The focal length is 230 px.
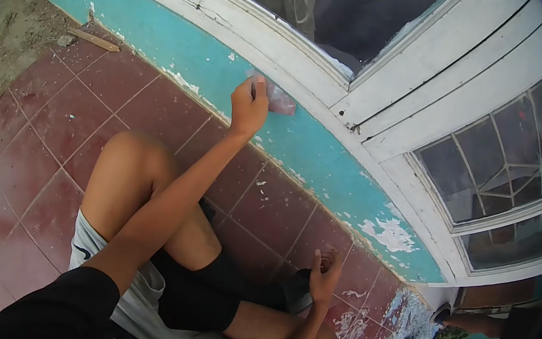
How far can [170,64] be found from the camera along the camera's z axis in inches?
20.55

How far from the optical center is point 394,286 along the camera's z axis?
773 mm

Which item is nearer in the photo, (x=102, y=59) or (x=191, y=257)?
(x=191, y=257)

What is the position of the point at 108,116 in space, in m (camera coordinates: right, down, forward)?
(-0.413, -0.135, 0.474)

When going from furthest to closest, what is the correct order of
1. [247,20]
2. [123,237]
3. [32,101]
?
[32,101] > [247,20] > [123,237]

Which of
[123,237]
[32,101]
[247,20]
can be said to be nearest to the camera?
[123,237]

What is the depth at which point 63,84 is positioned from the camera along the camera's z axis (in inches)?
16.93

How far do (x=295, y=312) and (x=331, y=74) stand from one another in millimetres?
500

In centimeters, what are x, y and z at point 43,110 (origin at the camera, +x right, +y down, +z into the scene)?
(-61.6, -16.0, 38.7)

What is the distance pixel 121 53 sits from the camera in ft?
1.729

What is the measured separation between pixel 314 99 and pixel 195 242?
329 millimetres

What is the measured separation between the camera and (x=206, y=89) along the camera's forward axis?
21.41 inches

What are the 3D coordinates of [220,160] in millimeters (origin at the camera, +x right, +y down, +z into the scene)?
(-82, -14, 368)

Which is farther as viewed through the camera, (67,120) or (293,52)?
(67,120)

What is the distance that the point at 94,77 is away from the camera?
477 mm

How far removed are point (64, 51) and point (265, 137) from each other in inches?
27.54

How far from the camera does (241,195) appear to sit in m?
0.589

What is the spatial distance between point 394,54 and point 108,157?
17.63 inches

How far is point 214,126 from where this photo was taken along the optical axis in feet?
1.976

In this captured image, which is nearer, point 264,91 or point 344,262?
point 264,91

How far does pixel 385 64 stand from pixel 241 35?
249mm

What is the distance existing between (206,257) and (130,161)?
8.73 inches

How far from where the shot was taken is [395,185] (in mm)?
446
